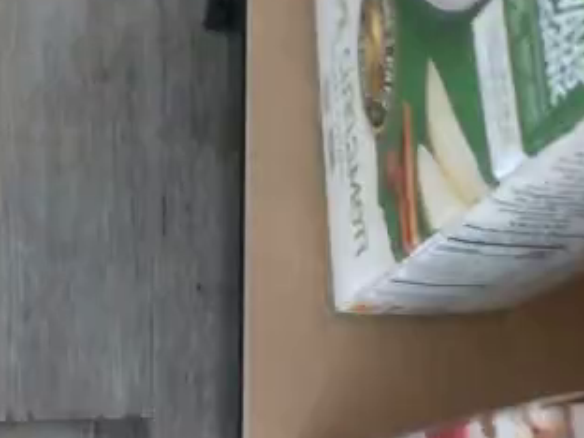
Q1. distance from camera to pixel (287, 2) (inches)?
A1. about 16.4 inches

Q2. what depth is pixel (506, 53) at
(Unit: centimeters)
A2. about 23.5 centimeters

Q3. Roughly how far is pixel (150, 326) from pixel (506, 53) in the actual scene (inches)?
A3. about 10.0 inches

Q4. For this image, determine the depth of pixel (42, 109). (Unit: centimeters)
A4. about 47.4 centimeters

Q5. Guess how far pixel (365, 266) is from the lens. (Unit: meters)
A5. about 0.340 meters

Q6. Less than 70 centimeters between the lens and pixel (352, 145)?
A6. yes

